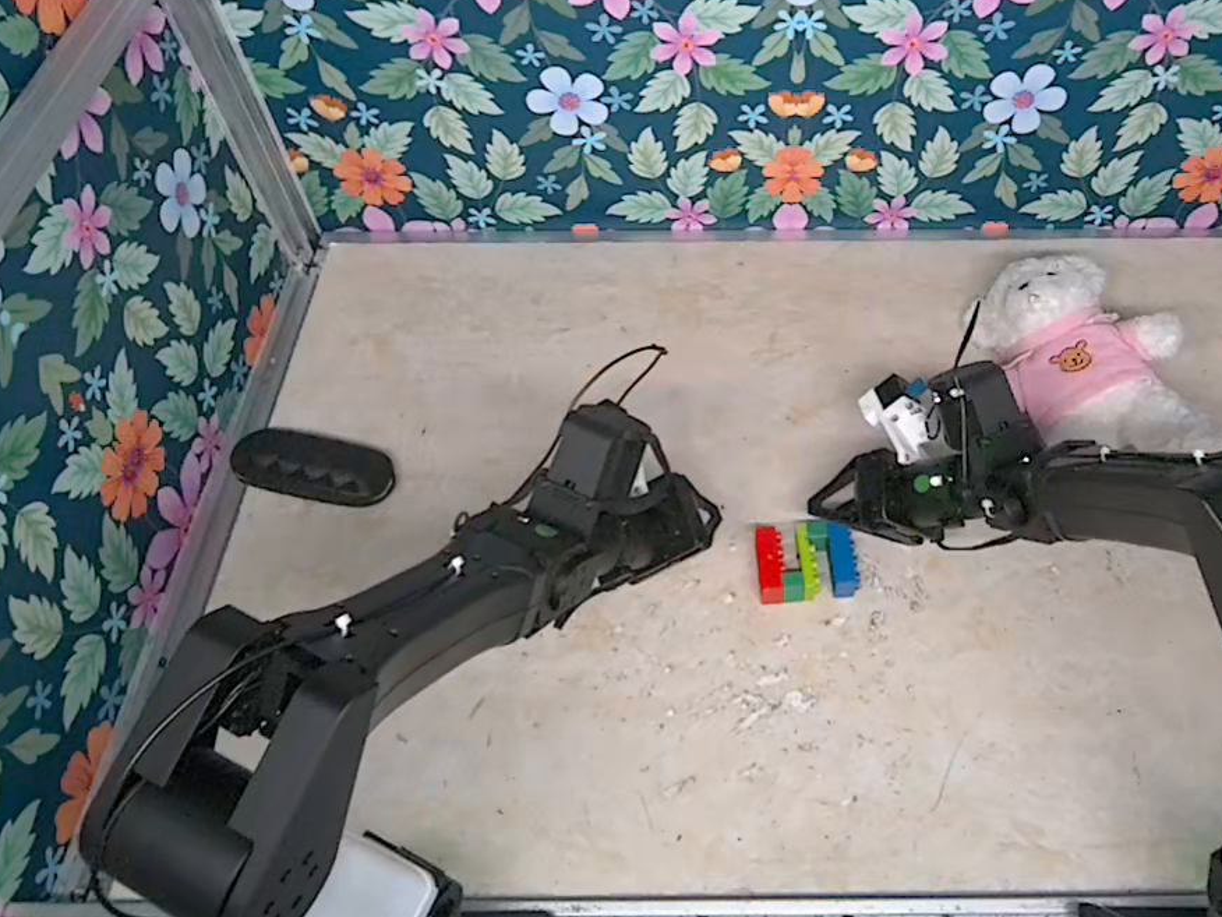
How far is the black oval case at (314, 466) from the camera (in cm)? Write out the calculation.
Physical size ≈ 17.2 cm
Edges: (229, 451), (398, 480)
Size in the image = √((398 - 229)² + (480 - 451)²) = 171 px
Focal length ≈ 1020 px
Distance from the camera = focal length · physical size / size in the image = 1020 · 17.2 / 171 = 102.6 cm
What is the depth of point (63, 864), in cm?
84.4
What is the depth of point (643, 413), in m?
1.060
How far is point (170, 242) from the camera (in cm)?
101.5
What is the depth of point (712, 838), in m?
0.812
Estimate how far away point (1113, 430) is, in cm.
98.5
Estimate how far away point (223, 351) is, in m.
1.112
